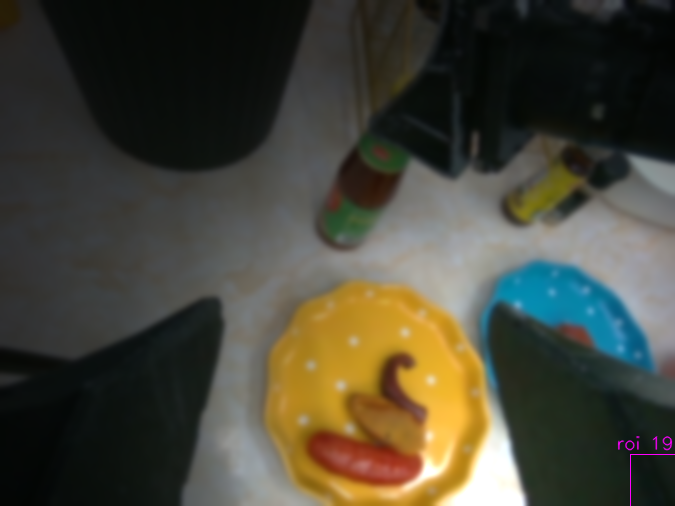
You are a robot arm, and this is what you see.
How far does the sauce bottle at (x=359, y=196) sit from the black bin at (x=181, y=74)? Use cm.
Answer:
Looks like 15.7 centimeters.
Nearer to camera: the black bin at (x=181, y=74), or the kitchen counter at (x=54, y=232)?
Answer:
I'd say the black bin.
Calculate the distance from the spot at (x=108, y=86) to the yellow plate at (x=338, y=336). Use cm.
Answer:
Roughly 27.0 centimeters in a straight line.
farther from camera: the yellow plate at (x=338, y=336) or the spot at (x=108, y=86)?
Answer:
the yellow plate at (x=338, y=336)
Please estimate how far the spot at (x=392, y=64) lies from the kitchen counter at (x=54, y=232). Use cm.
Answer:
Close to 35.5 centimeters.
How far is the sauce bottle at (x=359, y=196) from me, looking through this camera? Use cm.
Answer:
About 36.6 centimeters.
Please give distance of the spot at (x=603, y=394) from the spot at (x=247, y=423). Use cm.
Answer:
Straight line: 32.8 centimeters.
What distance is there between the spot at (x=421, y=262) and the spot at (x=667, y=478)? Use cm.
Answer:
It comes to 40.5 centimeters.
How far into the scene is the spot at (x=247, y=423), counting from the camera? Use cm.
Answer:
Its depth is about 36.4 centimeters.
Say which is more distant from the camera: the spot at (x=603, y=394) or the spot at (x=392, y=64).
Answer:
The spot at (x=392, y=64) is further.
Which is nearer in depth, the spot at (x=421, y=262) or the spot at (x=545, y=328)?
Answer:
The spot at (x=545, y=328) is in front.
